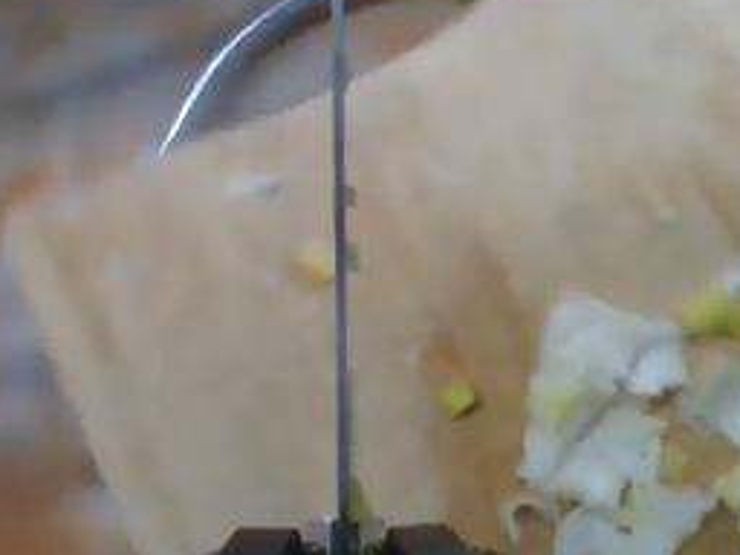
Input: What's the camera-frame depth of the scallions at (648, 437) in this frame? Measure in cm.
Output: The scallions at (648, 437) sits about 36.6 cm away.
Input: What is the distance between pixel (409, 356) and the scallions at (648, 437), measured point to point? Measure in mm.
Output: I'd say 70 mm.
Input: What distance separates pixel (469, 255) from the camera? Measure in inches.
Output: I'd say 14.4 in.
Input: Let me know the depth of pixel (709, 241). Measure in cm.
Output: That's 35.4 cm.
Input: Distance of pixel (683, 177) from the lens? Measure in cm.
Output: Somewhere near 35.3 cm.
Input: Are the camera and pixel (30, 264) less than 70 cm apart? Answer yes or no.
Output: Yes.
